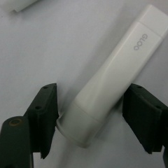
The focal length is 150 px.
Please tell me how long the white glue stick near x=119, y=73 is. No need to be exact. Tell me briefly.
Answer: It's about 3 inches long.
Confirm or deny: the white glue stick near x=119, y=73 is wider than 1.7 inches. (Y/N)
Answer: N
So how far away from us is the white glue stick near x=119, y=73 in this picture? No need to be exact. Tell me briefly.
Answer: It's roughly 3 inches from the lens.
